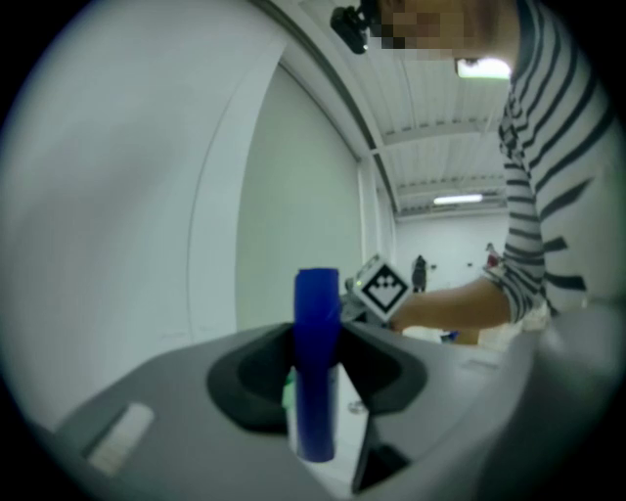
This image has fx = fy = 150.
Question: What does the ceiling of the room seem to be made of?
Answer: It seems to be made of ribbed metal panels.

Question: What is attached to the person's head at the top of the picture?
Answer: It is a small black device that looks like a head-mounted camera or lamp.

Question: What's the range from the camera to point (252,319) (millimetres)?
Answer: 464 millimeters

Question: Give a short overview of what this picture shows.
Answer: A fisheye view from a gripper shows a blue object in front of its dark jaws, with a pale wall or panel on the left. A person in a striped top leans in on the right, inside a bright room with a high ceiling. Other figures can be seen far in the background.

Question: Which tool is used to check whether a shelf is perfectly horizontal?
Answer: A spirit level

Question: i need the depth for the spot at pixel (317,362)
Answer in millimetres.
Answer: 94 millimeters

